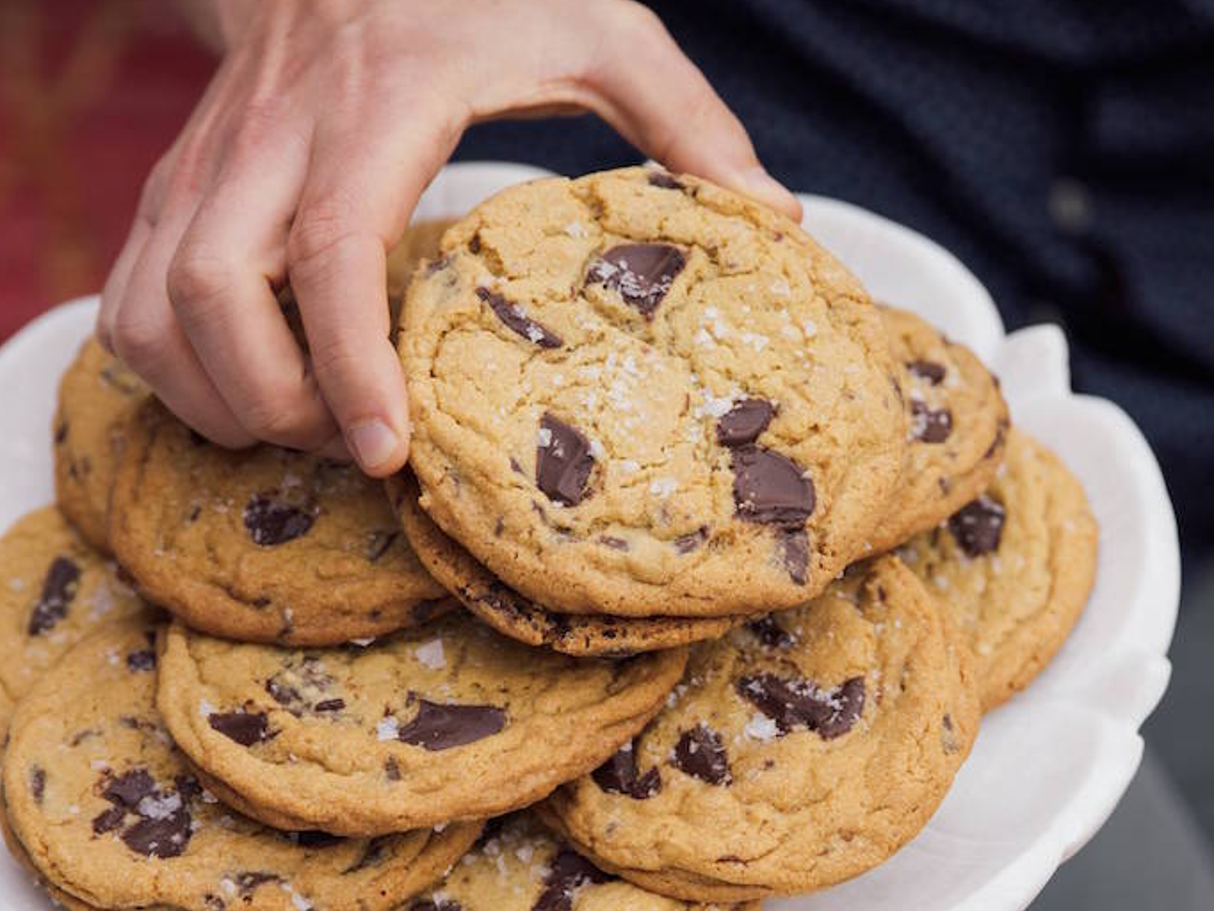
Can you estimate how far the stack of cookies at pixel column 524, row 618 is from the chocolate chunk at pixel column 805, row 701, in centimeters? Just about 6.2 cm.
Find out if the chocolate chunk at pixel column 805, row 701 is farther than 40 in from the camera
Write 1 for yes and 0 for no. 0
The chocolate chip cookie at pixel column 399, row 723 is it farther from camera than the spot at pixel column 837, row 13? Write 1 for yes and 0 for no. 0
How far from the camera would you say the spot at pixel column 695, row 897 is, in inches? Around 21.0 in.
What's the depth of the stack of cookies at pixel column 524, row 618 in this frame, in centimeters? About 51.2 cm.
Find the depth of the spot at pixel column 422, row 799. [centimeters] 51.4 cm.
